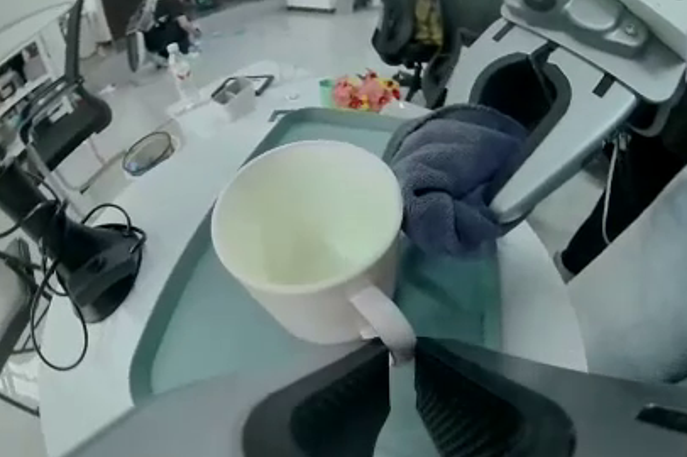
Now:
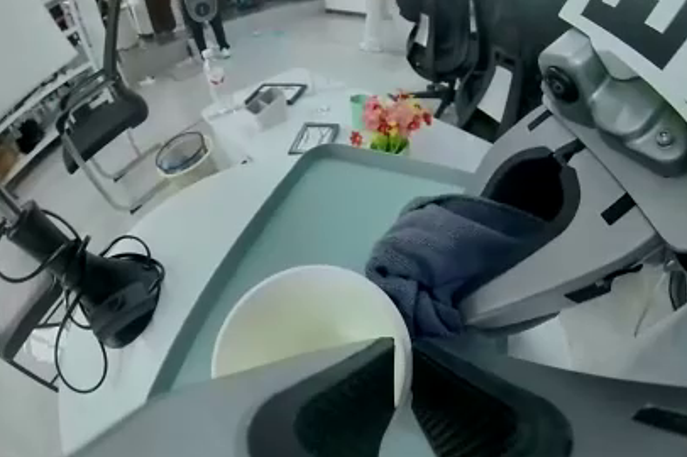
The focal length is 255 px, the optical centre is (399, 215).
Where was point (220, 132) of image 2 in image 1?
[188, 129]
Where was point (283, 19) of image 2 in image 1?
[244, 18]
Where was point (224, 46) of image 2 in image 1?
[185, 46]
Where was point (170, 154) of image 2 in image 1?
[136, 157]
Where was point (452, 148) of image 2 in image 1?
hidden
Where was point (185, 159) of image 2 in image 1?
[152, 160]
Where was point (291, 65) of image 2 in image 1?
[256, 59]
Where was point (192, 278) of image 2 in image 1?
[174, 235]
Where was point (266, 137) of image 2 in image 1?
[235, 128]
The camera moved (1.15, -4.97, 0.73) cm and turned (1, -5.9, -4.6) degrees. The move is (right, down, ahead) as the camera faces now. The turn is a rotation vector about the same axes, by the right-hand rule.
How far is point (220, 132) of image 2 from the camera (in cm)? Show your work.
In image 1: (188, 129)
Lens distortion: too large to triangulate
Depth by eye ≈ 71.5 cm
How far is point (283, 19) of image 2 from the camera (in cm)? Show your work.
In image 1: (244, 18)
Lens distortion: too large to triangulate
Depth by eye ≈ 319.1 cm
